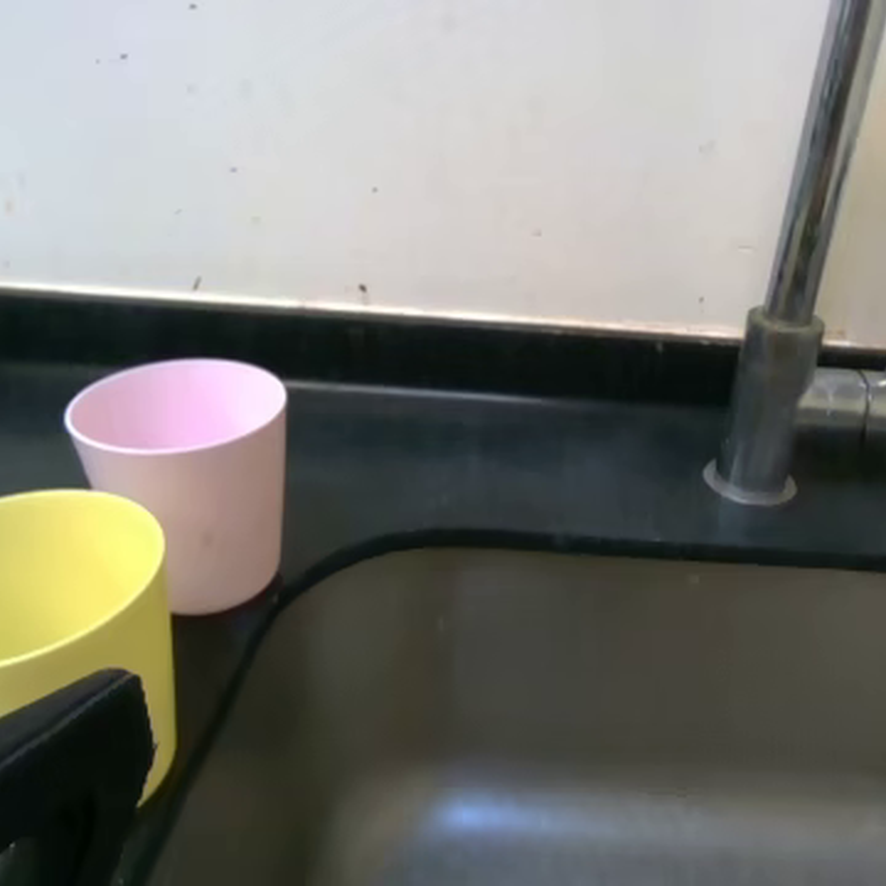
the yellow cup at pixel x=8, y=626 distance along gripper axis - 12.0 cm
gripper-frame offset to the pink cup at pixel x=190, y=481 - left: 12.2 cm, down: 6.3 cm, forward: 16.6 cm
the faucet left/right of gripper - right
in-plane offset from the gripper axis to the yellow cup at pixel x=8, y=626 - left: 16.6 cm, down: 8.9 cm
